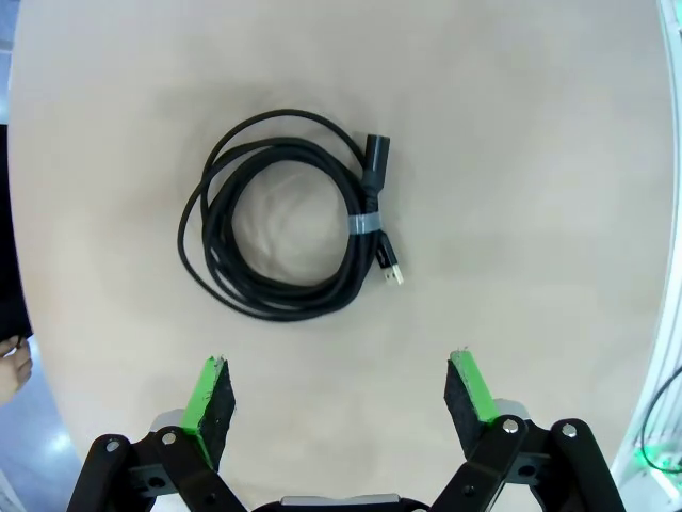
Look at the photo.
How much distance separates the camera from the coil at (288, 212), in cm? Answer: 25.6 centimeters.
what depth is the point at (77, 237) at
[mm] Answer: 286 millimeters.
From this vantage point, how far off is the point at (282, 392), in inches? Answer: 11.4 inches.
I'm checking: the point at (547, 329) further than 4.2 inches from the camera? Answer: Yes.
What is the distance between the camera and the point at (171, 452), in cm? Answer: 8.6 centimeters.
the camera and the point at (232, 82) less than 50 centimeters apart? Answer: Yes.
